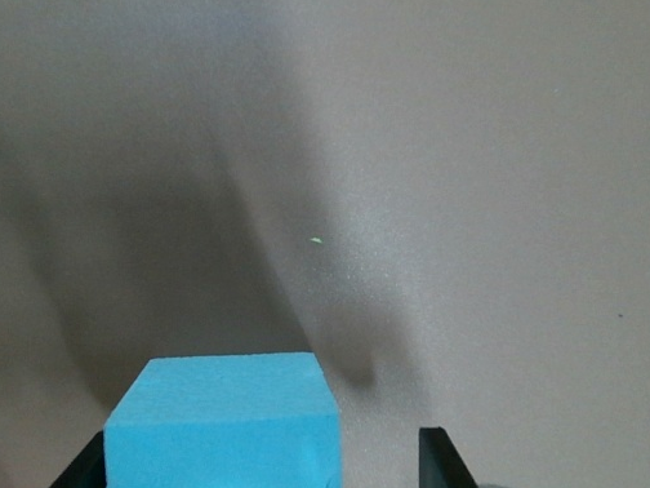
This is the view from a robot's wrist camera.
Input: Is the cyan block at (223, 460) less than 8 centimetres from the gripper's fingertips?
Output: yes
